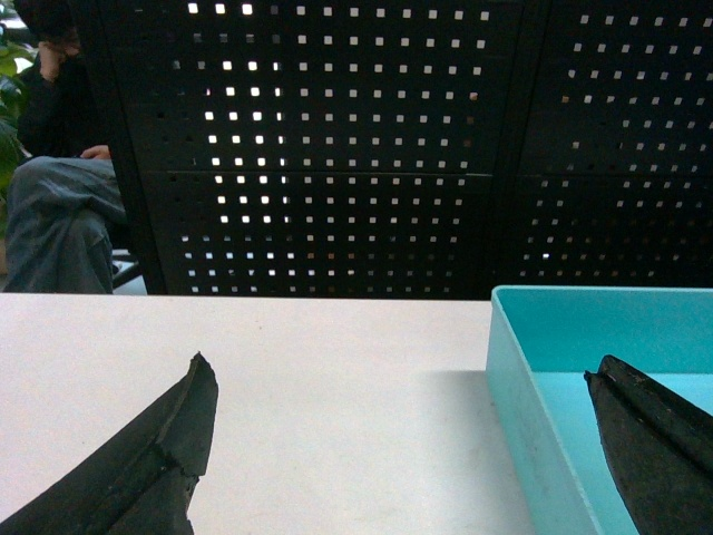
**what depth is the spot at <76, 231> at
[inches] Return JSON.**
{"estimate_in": 50.7}

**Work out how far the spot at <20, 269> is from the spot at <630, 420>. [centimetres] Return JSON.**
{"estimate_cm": 154.1}

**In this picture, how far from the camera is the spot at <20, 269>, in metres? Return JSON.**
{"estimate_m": 1.249}

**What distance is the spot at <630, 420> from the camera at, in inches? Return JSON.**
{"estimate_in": 3.4}

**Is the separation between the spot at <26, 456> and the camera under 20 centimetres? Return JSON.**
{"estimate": false}

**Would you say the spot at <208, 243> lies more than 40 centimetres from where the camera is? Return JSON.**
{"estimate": true}

